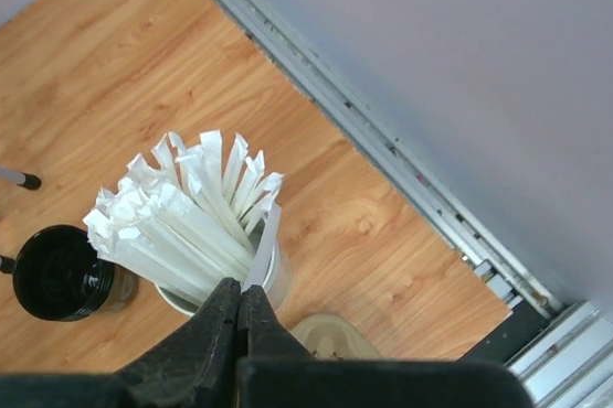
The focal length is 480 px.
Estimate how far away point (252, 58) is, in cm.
58.8
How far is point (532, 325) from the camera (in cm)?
48.9
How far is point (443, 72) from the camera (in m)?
0.408
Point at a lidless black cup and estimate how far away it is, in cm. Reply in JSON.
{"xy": [70, 283], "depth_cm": 50.0}
